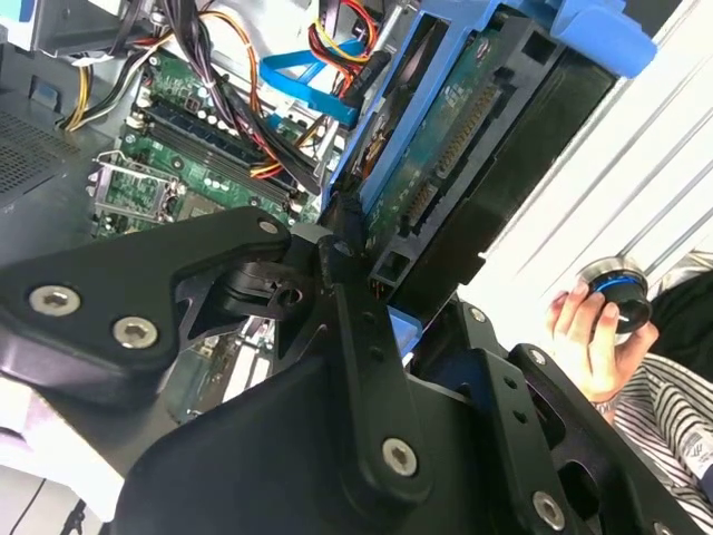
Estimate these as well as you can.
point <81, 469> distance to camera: 2.4 inches
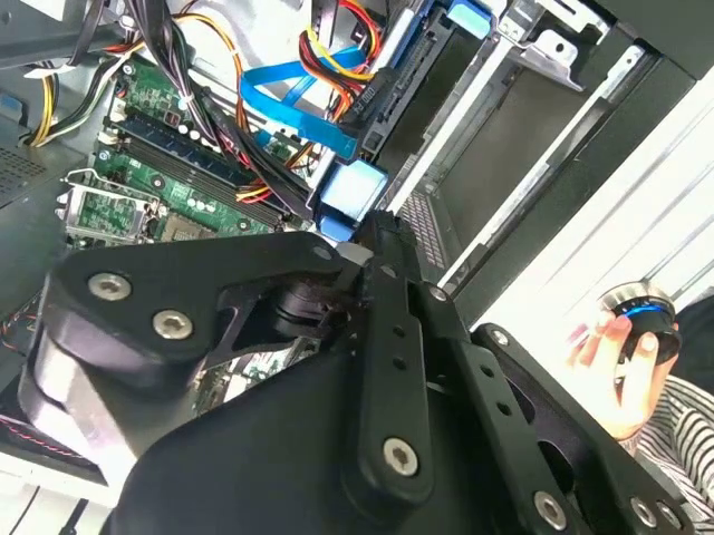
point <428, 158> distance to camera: 7.9 inches
